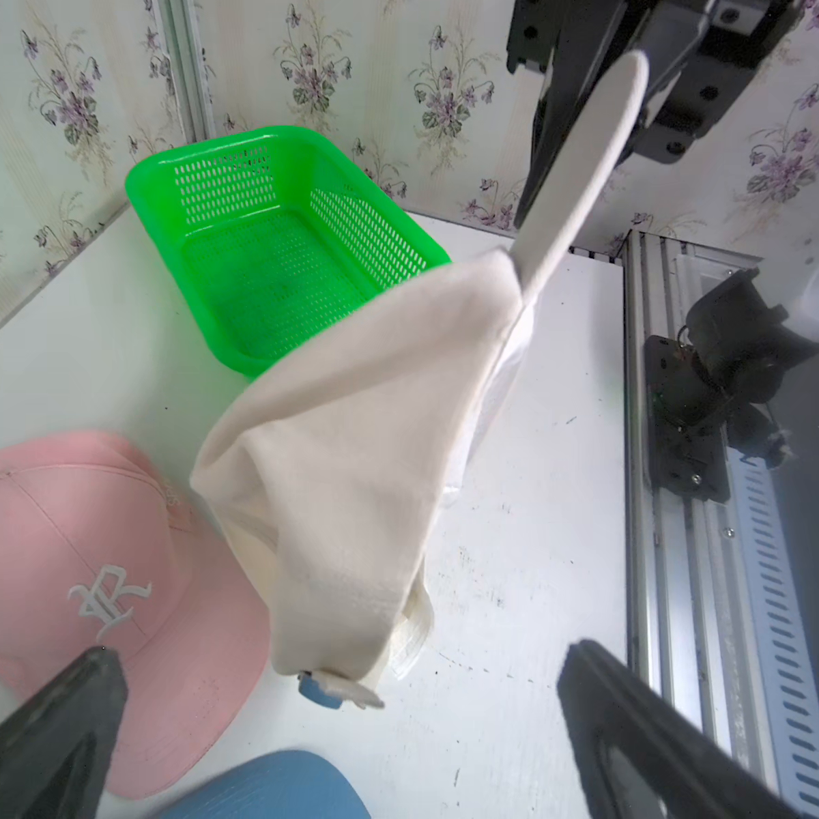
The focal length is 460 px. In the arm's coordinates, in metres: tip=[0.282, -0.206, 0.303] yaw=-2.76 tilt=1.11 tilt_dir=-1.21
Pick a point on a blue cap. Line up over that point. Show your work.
Blue cap: at (282, 786)
Spot straight below the gripper: (332, 742)
Error right in the picture ≈ -0.032 m
Error up in the picture ≈ -0.024 m
Picture right, in the arm's axes = (cos(yaw), sin(yaw)) = (cos(-2.76), sin(-2.76)) = (-0.928, -0.372)
Picture up, in the arm's axes = (-sin(yaw), cos(yaw)) = (0.372, -0.928)
Move = error right × picture right + error up × picture up = -0.032 × (-0.928, -0.372) + (-0.024) × (0.372, -0.928) = (0.021, 0.034) m
New position = tip + move = (0.282, -0.206) + (0.021, 0.034) = (0.303, -0.172) m
Length of the move = √(0.021² + 0.034²) = 0.040 m
Lined up before the move (within 0.02 m)? 0.040 ≥ 0.02, so no
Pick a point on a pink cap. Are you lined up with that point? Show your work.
Pink cap: at (73, 558)
Spot straight below the gripper: (332, 742)
Error right in the picture ≈ -0.170 m
Error up in the picture ≈ 0.087 m
Picture right, in the arm's axes = (cos(yaw), sin(yaw)) = (cos(-2.76), sin(-2.76)) = (-0.928, -0.372)
Picture up, in the arm's axes = (-sin(yaw), cos(yaw)) = (0.372, -0.928)
Move = error right × picture right + error up × picture up = -0.170 × (-0.928, -0.372) + 0.087 × (0.372, -0.928) = (0.190, -0.017) m
New position = tip + move = (0.282, -0.206) + (0.190, -0.017) = (0.472, -0.223) m
Length of the move = √(0.190² + (-0.017)²) = 0.191 m
Lined up (within 0.02 m)? 0.191 ≥ 0.02, so no
